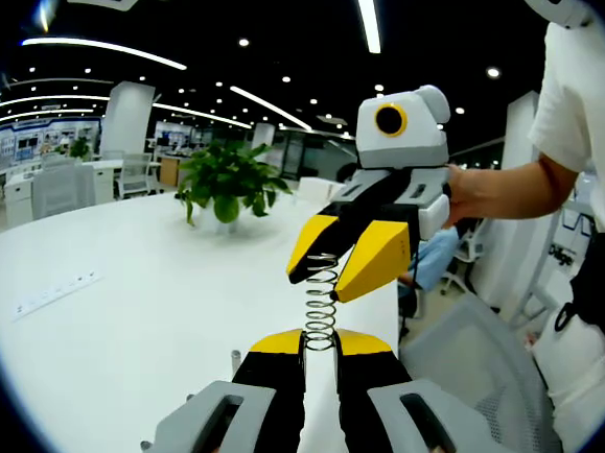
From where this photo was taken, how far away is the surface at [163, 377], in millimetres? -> 197 mm.
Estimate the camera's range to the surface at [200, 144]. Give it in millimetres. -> 5640 mm.
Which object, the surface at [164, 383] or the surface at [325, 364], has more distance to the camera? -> The surface at [325, 364].
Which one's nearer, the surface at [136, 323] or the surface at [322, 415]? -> The surface at [322, 415].
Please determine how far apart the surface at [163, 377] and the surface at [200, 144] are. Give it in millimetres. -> 6642 mm.
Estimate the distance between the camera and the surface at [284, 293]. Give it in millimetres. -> 460 mm.
